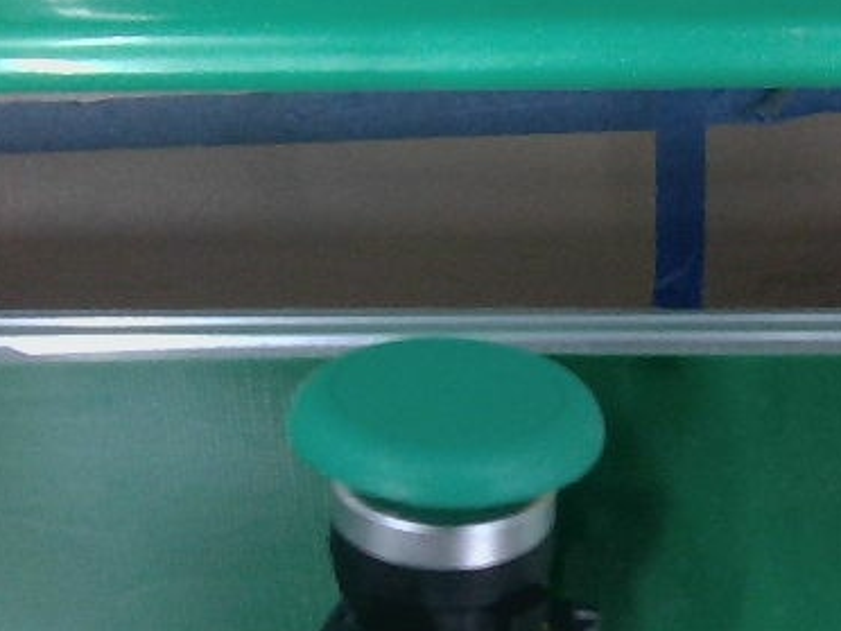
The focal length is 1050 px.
The longest side of the green-capped button is approximately 4 cm.
